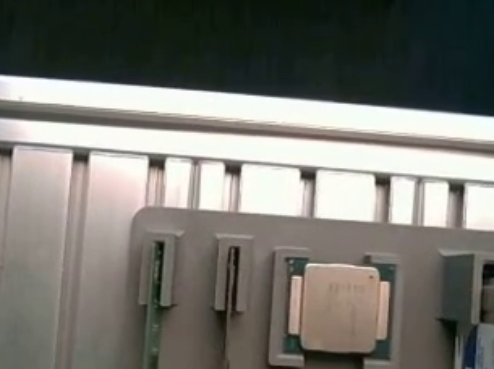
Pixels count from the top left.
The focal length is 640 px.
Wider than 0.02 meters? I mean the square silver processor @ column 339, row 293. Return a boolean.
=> True
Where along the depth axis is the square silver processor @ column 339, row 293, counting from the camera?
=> Maybe 0.313 meters.
